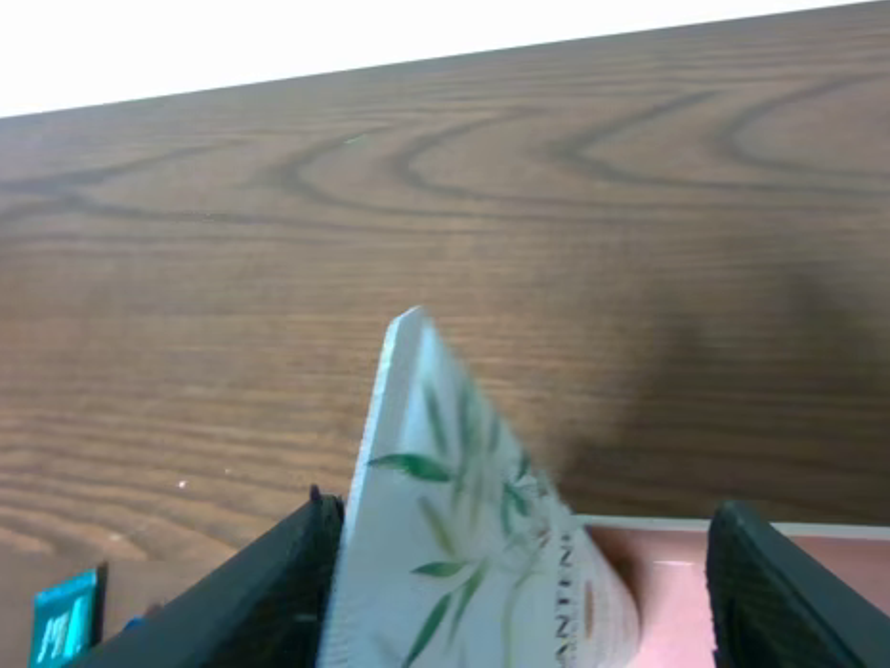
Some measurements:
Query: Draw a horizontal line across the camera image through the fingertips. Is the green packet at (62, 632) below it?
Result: yes
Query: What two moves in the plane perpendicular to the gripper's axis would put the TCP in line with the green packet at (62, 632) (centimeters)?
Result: left: 22.3 cm / down: 18.6 cm
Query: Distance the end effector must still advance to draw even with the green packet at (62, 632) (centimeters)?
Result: about 13.2 cm
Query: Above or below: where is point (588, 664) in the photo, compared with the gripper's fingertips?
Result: below
